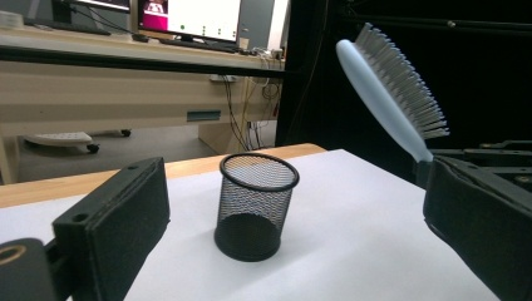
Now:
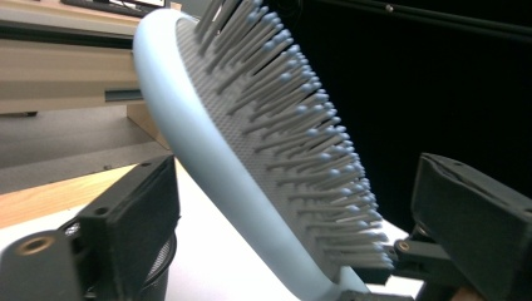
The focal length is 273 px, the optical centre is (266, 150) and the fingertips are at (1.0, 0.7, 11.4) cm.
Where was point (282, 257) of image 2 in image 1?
[399, 122]
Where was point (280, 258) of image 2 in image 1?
[397, 123]
